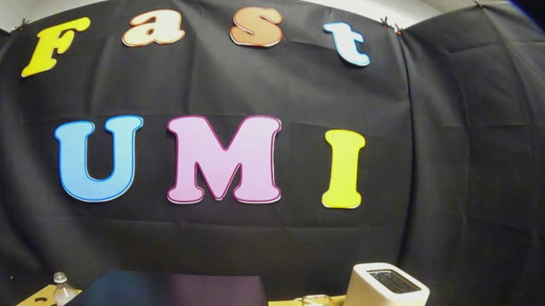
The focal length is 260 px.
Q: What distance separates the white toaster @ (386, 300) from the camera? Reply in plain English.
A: The white toaster @ (386, 300) sits about 0.367 m away.
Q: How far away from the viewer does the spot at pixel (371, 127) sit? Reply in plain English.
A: Depth: 0.951 m.
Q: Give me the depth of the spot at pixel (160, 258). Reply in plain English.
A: Estimated at 0.704 m.
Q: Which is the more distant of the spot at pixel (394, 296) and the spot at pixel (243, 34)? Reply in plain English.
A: Looks like the spot at pixel (243, 34).
